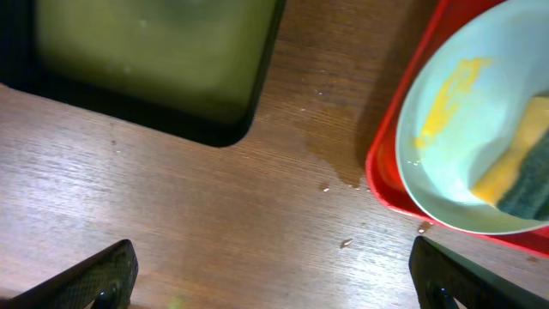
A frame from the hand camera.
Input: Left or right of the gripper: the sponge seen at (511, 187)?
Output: right
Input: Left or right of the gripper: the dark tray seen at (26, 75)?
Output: left
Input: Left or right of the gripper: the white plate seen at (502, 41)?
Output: right
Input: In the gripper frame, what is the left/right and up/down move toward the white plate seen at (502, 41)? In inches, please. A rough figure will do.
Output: 7 to the right, then 2 up
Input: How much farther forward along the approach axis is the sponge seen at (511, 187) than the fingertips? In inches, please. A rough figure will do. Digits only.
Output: 4
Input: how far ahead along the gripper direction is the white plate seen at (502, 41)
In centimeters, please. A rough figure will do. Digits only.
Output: 15
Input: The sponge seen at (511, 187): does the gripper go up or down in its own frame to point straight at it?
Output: down
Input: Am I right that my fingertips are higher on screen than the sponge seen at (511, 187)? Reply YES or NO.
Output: NO
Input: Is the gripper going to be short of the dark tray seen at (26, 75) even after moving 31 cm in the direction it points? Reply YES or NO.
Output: NO
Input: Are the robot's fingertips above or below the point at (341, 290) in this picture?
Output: above
